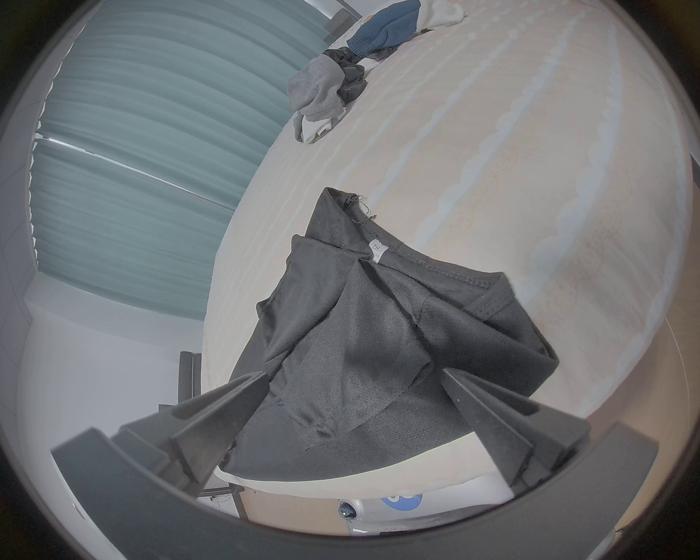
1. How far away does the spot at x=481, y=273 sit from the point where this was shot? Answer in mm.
96 mm
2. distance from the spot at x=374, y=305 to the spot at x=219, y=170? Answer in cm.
169.0 cm
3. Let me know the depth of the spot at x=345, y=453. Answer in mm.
115 mm
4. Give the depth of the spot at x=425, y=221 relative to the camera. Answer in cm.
13.3 cm
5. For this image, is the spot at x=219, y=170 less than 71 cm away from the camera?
no
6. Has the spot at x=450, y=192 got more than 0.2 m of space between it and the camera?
no
